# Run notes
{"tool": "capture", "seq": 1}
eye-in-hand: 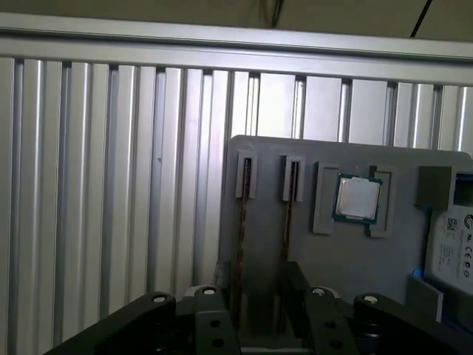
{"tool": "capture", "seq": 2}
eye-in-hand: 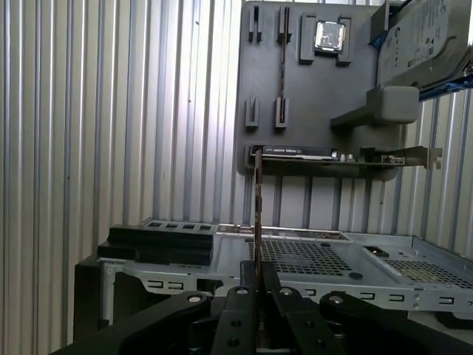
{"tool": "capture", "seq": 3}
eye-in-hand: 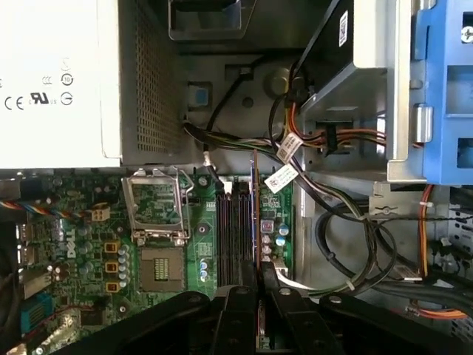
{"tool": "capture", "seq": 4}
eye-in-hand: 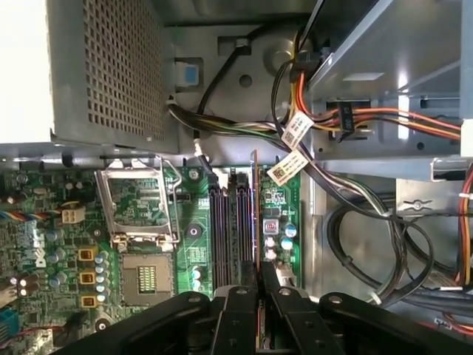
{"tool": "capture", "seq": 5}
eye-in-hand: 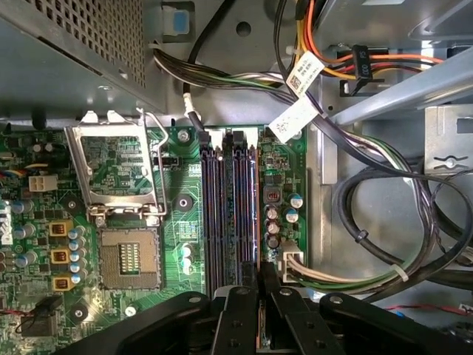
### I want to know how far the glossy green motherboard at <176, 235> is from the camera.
I'd estimate 193 millimetres.

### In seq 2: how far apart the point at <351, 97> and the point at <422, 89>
~96 millimetres

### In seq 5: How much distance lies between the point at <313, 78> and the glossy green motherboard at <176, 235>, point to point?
They're about 127 millimetres apart.

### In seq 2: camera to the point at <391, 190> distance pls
The depth is 383 millimetres.

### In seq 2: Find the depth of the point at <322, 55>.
Roughly 361 millimetres.

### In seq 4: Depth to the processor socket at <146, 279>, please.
Roughly 224 millimetres.

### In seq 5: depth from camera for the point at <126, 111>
Around 164 millimetres.

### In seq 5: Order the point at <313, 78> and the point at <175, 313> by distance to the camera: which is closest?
The point at <175, 313> sits closer.

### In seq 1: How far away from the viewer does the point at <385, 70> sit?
245 millimetres or so.

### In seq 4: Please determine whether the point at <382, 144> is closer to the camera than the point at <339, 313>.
no

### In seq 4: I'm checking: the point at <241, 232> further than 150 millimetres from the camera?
yes

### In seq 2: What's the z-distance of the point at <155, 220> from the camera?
I'd estimate 374 millimetres.

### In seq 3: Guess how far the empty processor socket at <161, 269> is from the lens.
Its depth is about 265 millimetres.

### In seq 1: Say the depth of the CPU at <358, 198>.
229 millimetres from the camera.

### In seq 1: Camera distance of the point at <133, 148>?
It's about 247 millimetres away.

